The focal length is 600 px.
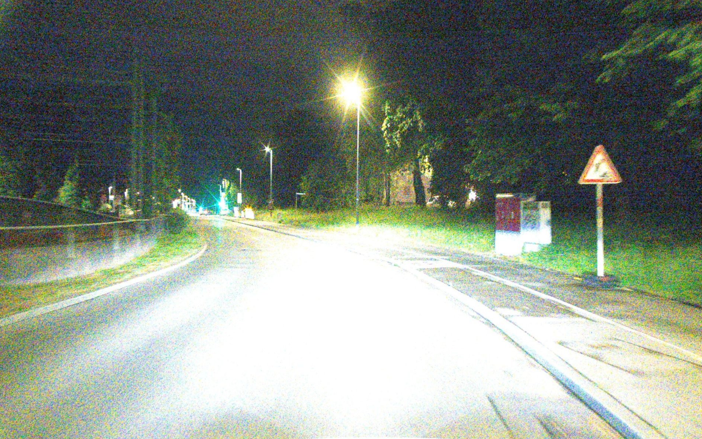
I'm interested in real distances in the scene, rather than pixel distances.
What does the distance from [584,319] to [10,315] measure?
739 centimetres

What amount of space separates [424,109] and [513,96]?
11.6m

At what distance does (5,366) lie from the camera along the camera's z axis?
5385 millimetres

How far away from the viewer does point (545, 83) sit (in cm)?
1657

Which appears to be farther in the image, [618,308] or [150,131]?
[150,131]

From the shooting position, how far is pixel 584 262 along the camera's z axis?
13518 millimetres

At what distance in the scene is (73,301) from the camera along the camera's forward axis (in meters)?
8.88

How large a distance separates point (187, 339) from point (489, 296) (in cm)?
544

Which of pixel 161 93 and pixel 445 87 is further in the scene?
pixel 445 87

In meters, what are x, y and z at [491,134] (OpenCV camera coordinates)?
(4.53, -2.63, 19.25)

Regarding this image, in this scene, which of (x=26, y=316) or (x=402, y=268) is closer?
(x=26, y=316)

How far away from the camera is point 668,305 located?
920 cm

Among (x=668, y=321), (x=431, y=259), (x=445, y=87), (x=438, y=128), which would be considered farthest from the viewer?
(x=438, y=128)

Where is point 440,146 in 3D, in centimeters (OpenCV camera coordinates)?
(487, -379, 3243)

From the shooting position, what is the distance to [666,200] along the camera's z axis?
26737 mm

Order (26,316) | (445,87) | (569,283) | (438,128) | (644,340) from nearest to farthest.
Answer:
(644,340) < (26,316) < (569,283) < (445,87) < (438,128)

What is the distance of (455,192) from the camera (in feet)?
128

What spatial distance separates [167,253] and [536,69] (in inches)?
443

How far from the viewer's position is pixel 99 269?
39.7 ft

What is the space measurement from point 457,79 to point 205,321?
70.4 ft

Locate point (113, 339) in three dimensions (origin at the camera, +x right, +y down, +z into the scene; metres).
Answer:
(-2.60, 1.25, 6.58)

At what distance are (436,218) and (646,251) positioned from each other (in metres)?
16.0

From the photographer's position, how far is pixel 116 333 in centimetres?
690
